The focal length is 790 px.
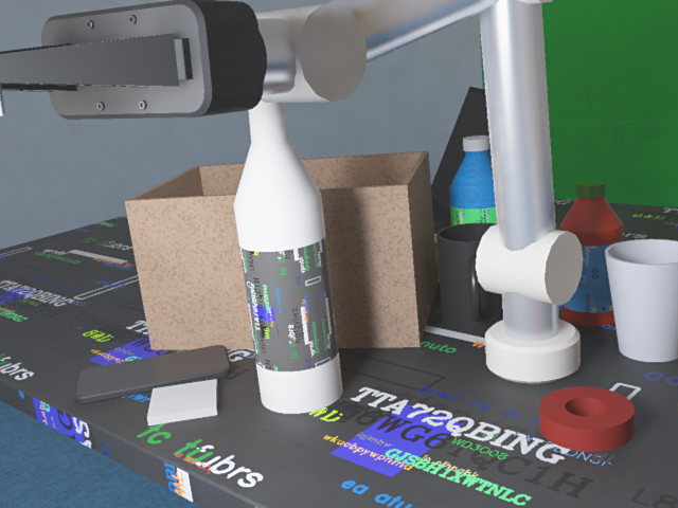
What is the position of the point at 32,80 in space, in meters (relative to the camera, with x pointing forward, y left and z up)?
(0.348, 0.135, 0.076)

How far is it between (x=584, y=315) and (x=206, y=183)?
495 mm

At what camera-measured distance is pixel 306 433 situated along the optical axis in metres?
0.662

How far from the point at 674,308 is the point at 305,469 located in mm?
357

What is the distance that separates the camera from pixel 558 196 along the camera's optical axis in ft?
8.641

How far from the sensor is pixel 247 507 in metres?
0.578

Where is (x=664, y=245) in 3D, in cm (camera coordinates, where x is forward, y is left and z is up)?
(75.1, -31.1, 0.9)

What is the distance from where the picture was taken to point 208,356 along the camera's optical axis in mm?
825

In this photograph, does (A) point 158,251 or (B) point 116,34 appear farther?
(A) point 158,251

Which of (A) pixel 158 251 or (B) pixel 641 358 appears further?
(A) pixel 158 251

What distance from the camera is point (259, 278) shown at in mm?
670

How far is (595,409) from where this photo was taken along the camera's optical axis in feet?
2.069

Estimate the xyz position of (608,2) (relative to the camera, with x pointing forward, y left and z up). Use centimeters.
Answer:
(234.9, -80.4, 75.1)

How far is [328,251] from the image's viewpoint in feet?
2.631

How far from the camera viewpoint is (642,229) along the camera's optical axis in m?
1.141

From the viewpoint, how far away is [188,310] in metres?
0.856

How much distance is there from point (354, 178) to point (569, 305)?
1.000 ft

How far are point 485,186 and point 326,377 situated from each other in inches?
12.38

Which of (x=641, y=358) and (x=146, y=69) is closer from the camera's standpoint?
(x=146, y=69)

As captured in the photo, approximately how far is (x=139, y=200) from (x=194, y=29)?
1.510 ft

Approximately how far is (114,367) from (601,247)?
0.512 m

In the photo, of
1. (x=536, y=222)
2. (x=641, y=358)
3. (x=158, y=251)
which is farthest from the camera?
(x=158, y=251)

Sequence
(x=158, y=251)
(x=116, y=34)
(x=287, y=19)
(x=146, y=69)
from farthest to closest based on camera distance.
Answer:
(x=158, y=251) → (x=287, y=19) → (x=116, y=34) → (x=146, y=69)
